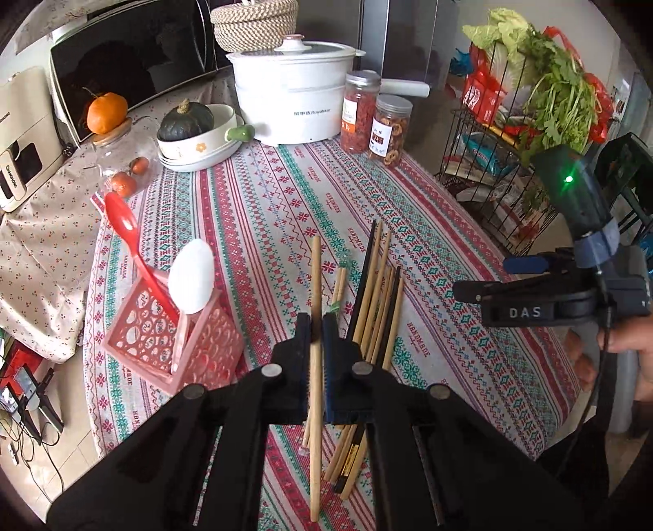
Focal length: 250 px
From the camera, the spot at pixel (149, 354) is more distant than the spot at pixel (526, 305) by 6.7 centimeters.
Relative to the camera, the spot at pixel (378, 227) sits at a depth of 31.8 centimeters.
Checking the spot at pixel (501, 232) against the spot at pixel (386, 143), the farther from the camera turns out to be the spot at pixel (501, 232).
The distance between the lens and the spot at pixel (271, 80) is 31.3 centimeters.
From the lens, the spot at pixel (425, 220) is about 32.9 centimeters away.
